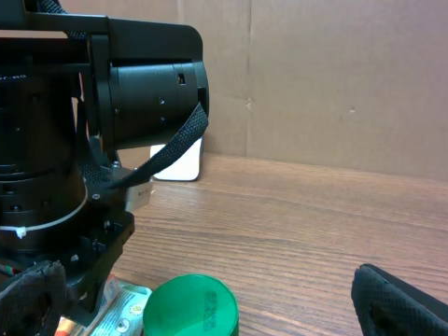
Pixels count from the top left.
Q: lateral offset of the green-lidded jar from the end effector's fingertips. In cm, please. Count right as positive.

-1.2

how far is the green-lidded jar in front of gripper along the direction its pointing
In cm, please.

7.5

